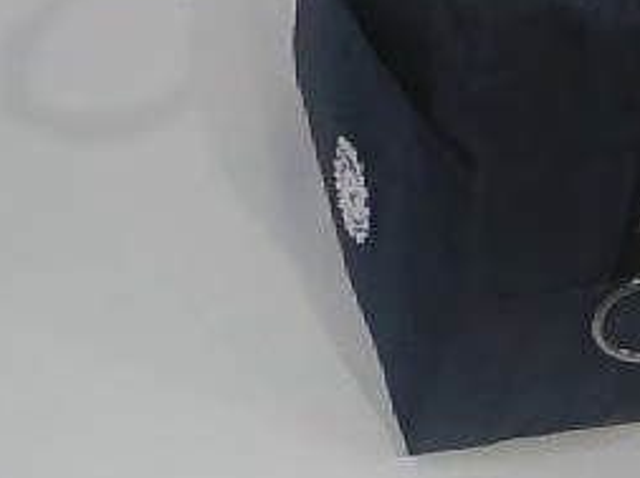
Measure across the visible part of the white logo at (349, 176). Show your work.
Real span ≈ 3.7 cm
Edges: (345, 136), (357, 245)
Span in pixels = √((357 - 345)² + (245 - 136)²) = 110 px
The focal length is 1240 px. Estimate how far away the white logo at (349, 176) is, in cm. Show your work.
Depth = focal length × real span / span in pixels = 1240 × 3.7 / 110 = 41.7 cm
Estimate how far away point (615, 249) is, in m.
0.363
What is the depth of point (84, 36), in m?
0.594
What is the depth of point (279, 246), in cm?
49.6
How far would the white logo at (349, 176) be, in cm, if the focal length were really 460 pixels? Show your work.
Depth = focal length × real span / span in pixels = 460 × 3.7 / 110 = 15.5 cm
